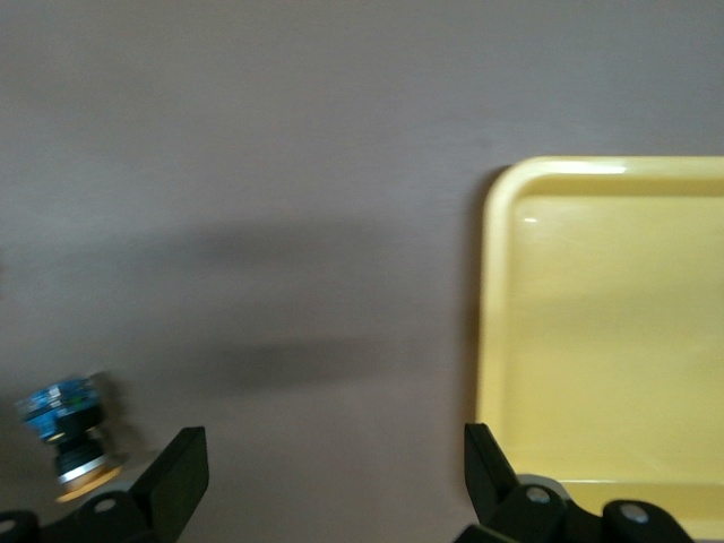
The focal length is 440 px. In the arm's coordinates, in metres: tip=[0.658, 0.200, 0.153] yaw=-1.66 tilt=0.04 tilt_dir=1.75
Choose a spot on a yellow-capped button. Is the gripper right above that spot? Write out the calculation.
Yellow-capped button: at (67, 439)
Going straight down, the gripper lands at: (355, 329)
Gap right in the picture: about -0.198 m
Gap up in the picture: about -0.069 m
Picture right, in the arm's axes = (cos(yaw), sin(yaw)) = (cos(-1.66), sin(-1.66)) = (-0.089, -0.996)
Picture up, in the arm's axes = (-sin(yaw), cos(yaw)) = (0.996, -0.089)
Move = gap right * picture right + gap up * picture up = -0.198 * (-0.089, -0.996) + (-0.069) * (0.996, -0.089) = (-0.051, 0.203) m
New position = tip + move = (0.658, 0.200) + (-0.051, 0.203) = (0.607, 0.403) m
Length of the move = sqrt((-0.051)^2 + 0.203^2) = 0.209 m
Lined up (within 0.02 m)? 0.209 >= 0.02, so no
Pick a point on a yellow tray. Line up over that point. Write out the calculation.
Yellow tray: at (611, 341)
Going straight down, the gripper lands at: (355, 329)
Gap right in the picture: about 0.186 m
Gap up in the picture: about -0.011 m
Picture right, in the arm's axes = (cos(yaw), sin(yaw)) = (cos(-1.66), sin(-1.66)) = (-0.089, -0.996)
Picture up, in the arm's axes = (-sin(yaw), cos(yaw)) = (0.996, -0.089)
Move = gap right * picture right + gap up * picture up = 0.186 * (-0.089, -0.996) + (-0.011) * (0.996, -0.089) = (-0.028, -0.184) m
New position = tip + move = (0.658, 0.200) + (-0.028, -0.184) = (0.630, 0.016) m
Length of the move = sqrt((-0.028)^2 + (-0.184)^2) = 0.186 m
Lined up already (within 0.02 m)? 0.186 >= 0.02, so no
